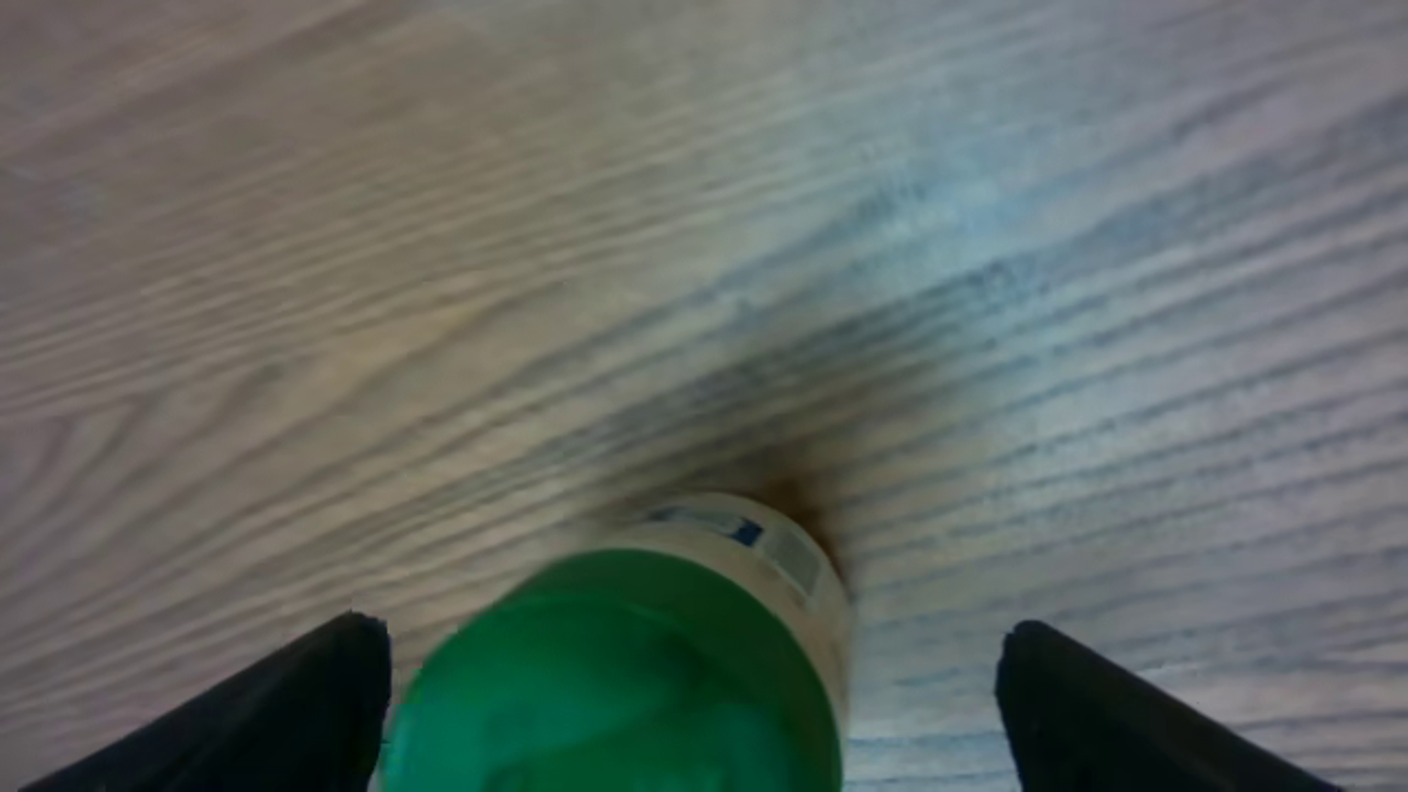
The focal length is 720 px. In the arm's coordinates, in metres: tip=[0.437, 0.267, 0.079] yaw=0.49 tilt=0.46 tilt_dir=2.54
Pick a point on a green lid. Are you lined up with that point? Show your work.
Green lid: at (628, 672)
Where the gripper would land: (696, 655)
Gap right in the picture ≈ -0.007 m
Gap up in the picture ≈ -0.001 m
Picture right, in the arm's axes = (cos(yaw), sin(yaw)) = (cos(0.49), sin(0.49)) = (0.882, 0.471)
Picture up, in the arm's axes = (-sin(yaw), cos(yaw)) = (-0.471, 0.882)
Move = gap right × picture right + gap up × picture up = -0.007 × (0.882, 0.471) + (-0.001) × (-0.471, 0.882) = (-0.006, -0.004) m
Target = tip + move = (0.437, 0.267) + (-0.006, -0.004) = (0.431, 0.263) m
Distance to move = √((-0.006)² + (-0.004)²) = 0.007 m
Lined up (within 0.02 m)? 0.007 < 0.02, so yes
